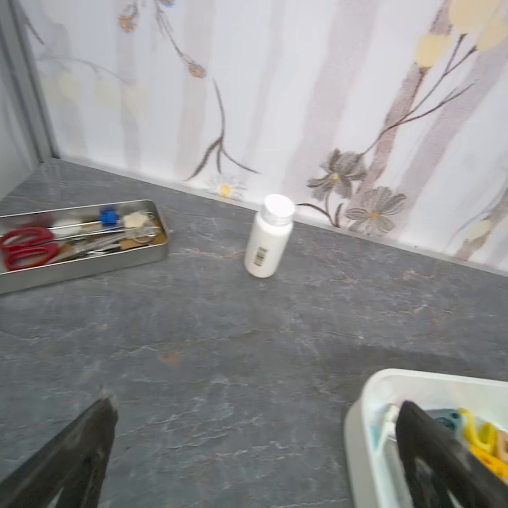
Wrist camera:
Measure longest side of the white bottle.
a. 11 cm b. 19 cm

a. 11 cm

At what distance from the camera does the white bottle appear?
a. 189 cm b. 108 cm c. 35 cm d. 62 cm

c. 35 cm

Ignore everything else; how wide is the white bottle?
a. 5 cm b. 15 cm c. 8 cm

a. 5 cm

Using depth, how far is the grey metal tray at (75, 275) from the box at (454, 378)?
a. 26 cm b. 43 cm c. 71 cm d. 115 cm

b. 43 cm

